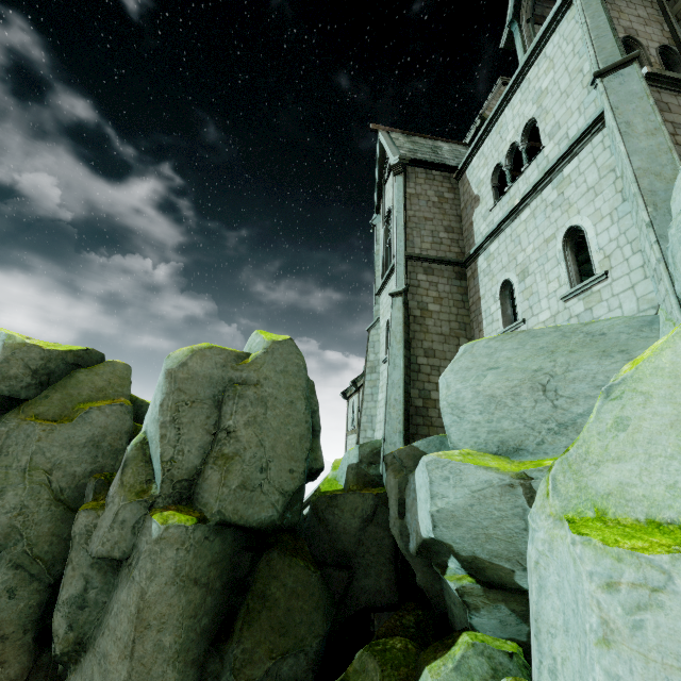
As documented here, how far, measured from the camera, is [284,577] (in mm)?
8109

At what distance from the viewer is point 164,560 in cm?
668

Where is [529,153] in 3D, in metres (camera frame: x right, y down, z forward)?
(9.17, -9.07, 16.53)

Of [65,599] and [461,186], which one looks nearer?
[65,599]

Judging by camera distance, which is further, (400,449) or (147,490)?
(400,449)

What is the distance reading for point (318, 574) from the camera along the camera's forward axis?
856cm

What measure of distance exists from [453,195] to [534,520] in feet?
57.8

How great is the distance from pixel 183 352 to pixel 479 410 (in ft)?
24.1

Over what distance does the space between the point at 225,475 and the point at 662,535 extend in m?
7.73

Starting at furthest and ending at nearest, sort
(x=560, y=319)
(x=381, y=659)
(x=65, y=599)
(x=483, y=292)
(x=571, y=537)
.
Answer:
(x=483, y=292) > (x=560, y=319) > (x=65, y=599) > (x=381, y=659) > (x=571, y=537)

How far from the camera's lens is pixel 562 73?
10836 mm

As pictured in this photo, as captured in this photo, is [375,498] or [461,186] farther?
[461,186]

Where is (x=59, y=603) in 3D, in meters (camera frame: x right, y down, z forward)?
(-5.84, 5.47, 7.07)

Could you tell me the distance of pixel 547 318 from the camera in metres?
10.4

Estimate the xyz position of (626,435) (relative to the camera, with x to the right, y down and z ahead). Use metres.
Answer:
(2.01, 0.67, 2.40)

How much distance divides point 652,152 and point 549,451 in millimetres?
6706

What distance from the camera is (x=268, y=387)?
31.2 feet

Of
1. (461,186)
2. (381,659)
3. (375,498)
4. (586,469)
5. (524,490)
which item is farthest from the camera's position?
(461,186)

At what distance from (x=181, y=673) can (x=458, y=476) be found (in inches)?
257

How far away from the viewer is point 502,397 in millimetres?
7434

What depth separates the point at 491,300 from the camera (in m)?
13.5

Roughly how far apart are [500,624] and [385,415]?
277 inches

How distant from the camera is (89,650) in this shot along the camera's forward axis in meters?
6.91
